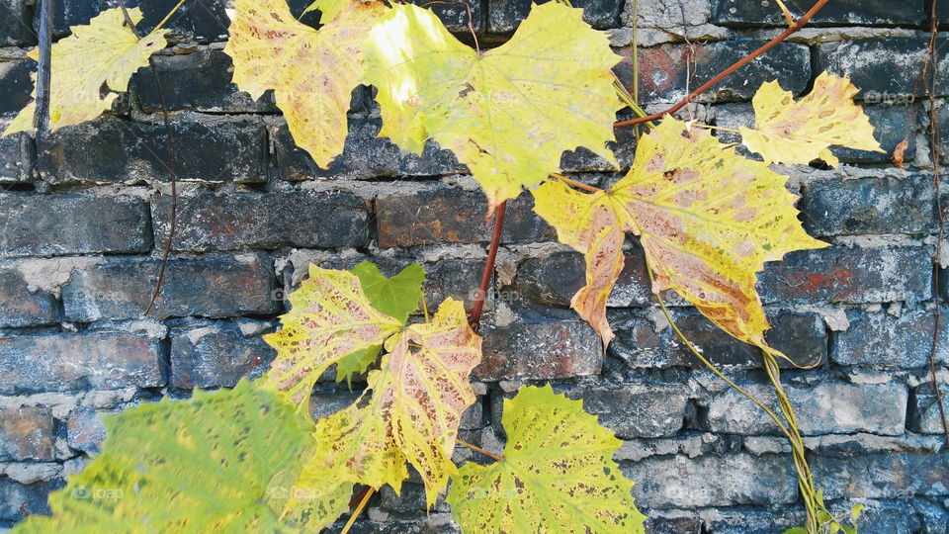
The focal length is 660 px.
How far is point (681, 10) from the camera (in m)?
0.769
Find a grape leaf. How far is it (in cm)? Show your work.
Pixel: (687, 226)
Edge pixels: (539, 201), (823, 246)
Apparent size = sqrt((823 - 539)^2 + (246 - 201)^2) = 288 px
True size ≈ 23.9 cm
Depth = focal length * true size / apparent size = 660 * 23.9 / 288 = 54.8 cm
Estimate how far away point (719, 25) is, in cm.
77.0
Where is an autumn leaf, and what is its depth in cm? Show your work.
Pixel: (408, 407)
Edge pixels: (357, 481), (466, 316)
Apparent size = sqrt((466 - 357)^2 + (481 - 316)^2) = 198 px
True size ≈ 17.0 cm
Depth = focal length * true size / apparent size = 660 * 17.0 / 198 = 56.7 cm
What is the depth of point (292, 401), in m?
0.603
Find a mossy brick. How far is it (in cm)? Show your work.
Pixel: (151, 151)
Edge pixels: (39, 153), (266, 149)
Apparent size = sqrt((266 - 39)^2 + (153 - 149)^2) = 227 px
True size ≈ 26.4 cm
Depth = focal length * true size / apparent size = 660 * 26.4 / 227 = 76.8 cm
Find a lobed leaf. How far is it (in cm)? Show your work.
Pixel: (808, 123)
Edge pixels: (739, 129), (869, 119)
Apparent size = sqrt((869 - 739)^2 + (129 - 119)^2) = 130 px
True size ≈ 12.4 cm
Depth = focal length * true size / apparent size = 660 * 12.4 / 130 = 63.0 cm
